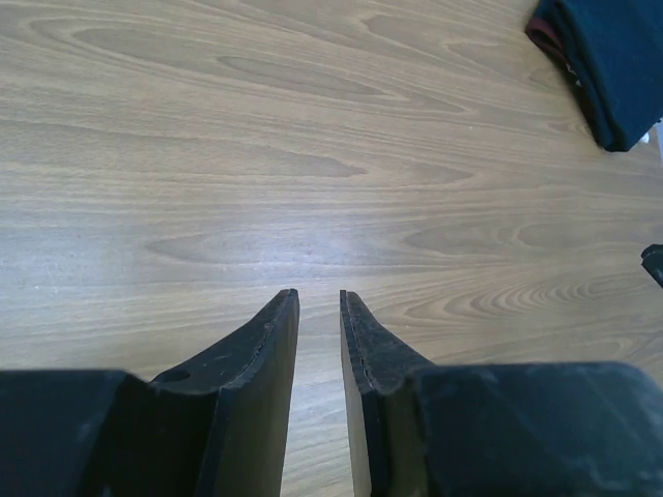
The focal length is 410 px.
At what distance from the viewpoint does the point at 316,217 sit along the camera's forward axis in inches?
13.23

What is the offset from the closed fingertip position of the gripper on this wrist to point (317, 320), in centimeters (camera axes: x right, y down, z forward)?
(-0.8, 3.7, 17.4)

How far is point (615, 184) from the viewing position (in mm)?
560

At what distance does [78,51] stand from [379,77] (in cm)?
24.8

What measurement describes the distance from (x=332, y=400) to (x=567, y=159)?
42.7cm

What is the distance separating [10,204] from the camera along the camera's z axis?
0.791ft

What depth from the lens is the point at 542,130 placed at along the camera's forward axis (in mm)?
497

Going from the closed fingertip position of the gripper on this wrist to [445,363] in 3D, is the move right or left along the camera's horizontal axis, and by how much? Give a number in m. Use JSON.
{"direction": "right", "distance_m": 0.028}

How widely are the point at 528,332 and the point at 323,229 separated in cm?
26.3

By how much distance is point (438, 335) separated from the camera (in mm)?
378

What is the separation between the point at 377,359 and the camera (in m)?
0.084

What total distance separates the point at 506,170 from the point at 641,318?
30.1 cm

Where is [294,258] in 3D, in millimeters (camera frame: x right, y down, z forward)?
(-31, 3, 322)

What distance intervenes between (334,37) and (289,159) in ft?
0.433

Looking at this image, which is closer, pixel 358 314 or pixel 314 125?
pixel 358 314

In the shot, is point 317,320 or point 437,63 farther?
point 437,63

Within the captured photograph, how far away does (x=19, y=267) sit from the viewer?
23.9 centimetres

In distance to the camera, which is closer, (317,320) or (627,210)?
(317,320)

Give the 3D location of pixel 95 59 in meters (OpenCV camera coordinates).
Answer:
(-0.163, -0.133, 0.273)

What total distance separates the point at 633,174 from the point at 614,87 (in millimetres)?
147

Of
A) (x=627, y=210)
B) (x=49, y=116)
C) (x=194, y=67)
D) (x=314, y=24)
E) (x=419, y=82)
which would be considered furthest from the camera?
(x=627, y=210)

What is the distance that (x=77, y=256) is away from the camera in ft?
0.831

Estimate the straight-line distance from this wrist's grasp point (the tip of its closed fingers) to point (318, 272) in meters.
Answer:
0.180

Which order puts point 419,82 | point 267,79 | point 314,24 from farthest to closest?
point 419,82, point 314,24, point 267,79

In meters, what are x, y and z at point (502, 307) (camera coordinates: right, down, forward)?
(0.177, 0.055, 0.423)

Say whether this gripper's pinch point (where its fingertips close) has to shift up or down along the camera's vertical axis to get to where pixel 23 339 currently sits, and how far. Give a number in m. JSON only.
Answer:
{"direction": "down", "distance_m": 0.034}

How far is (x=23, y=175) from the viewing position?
24.6 cm
